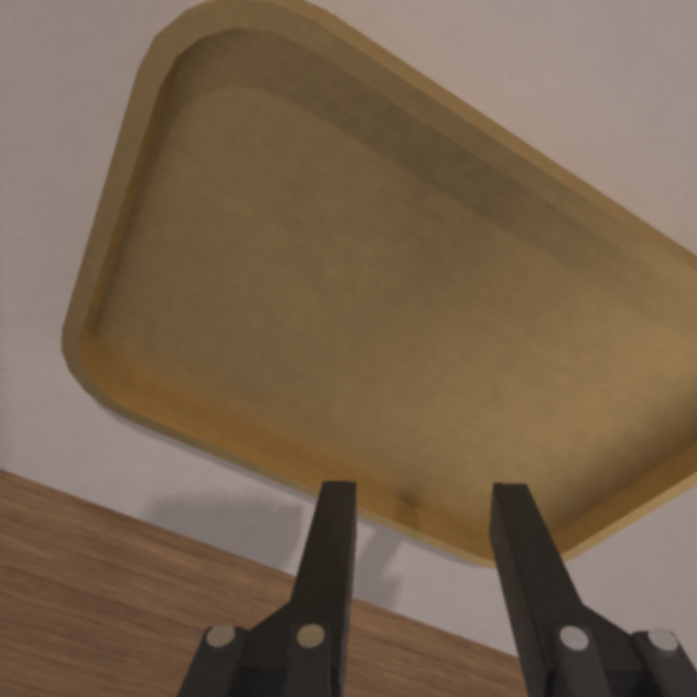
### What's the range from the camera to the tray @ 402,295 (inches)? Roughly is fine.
Looks like 7in.

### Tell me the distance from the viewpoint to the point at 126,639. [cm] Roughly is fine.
Its depth is about 216cm.

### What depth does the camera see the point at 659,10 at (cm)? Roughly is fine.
Its depth is about 12cm.

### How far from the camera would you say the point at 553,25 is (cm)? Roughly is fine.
Roughly 12cm from the viewpoint.

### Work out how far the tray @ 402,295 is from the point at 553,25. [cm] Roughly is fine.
About 8cm apart.

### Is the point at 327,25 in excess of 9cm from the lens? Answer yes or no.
yes

